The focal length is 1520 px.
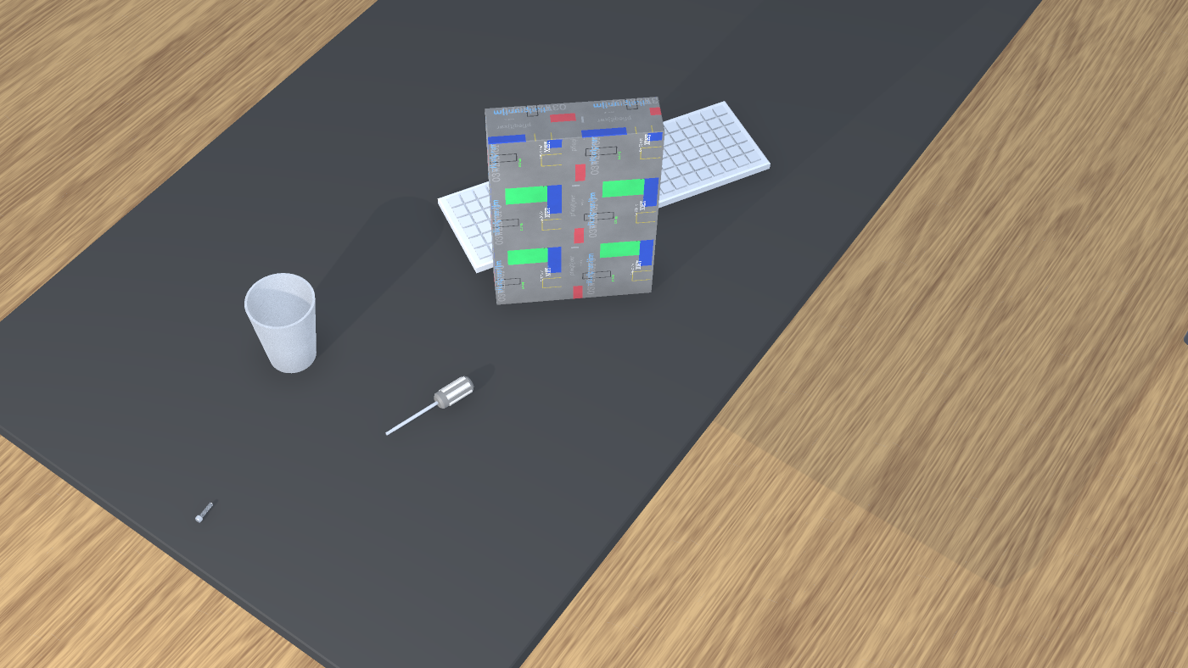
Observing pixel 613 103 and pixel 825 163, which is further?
pixel 825 163

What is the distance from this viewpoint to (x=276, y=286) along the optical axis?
5.974 ft

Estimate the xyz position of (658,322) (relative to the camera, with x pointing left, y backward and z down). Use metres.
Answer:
(-0.081, -1.915, -0.014)

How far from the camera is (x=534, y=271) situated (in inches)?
73.97

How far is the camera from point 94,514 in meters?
2.536

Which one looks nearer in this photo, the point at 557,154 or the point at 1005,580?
the point at 557,154

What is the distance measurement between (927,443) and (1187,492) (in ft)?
1.466

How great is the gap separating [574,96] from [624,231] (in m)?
0.380

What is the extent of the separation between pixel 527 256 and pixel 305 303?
27.5 centimetres

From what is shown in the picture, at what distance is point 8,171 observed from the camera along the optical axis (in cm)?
297.5

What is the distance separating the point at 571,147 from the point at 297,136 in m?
0.546

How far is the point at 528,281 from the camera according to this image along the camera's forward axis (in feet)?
6.210

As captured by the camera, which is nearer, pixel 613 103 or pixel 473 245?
pixel 613 103

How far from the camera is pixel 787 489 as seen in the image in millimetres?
2591

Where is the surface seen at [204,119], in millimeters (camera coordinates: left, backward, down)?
(787, -3069, -435)

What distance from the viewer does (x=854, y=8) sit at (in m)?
2.263

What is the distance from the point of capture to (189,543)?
5.639 ft
